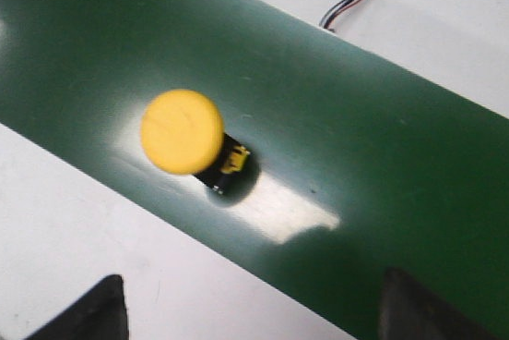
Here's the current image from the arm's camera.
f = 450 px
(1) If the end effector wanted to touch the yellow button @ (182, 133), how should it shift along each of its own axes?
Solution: 1.2 in to the left, 1.0 in up and 3.0 in forward
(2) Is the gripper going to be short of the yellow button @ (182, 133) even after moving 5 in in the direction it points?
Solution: no
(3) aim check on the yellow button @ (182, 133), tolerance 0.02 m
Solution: no
